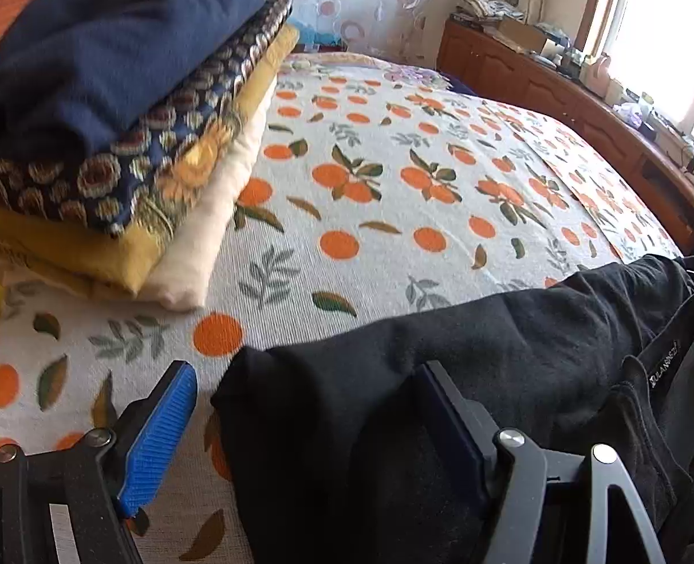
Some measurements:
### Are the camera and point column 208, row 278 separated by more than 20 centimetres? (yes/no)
no

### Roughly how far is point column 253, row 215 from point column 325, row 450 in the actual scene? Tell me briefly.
Taking depth into account, point column 253, row 215 and point column 325, row 450 are 12.5 centimetres apart.

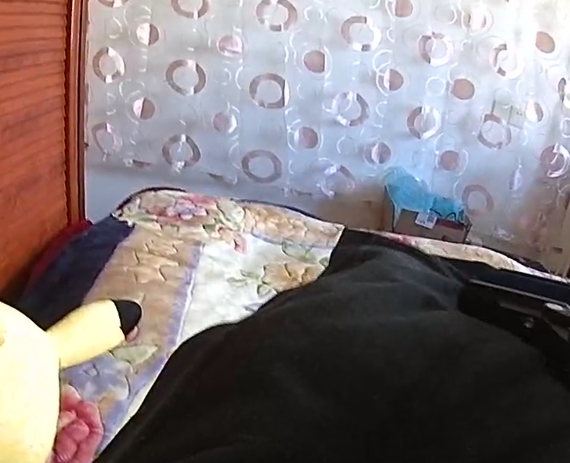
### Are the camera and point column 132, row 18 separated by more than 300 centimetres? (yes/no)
no

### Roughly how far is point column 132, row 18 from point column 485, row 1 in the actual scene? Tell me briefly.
Taking depth into account, point column 132, row 18 and point column 485, row 1 are 132.1 centimetres apart.

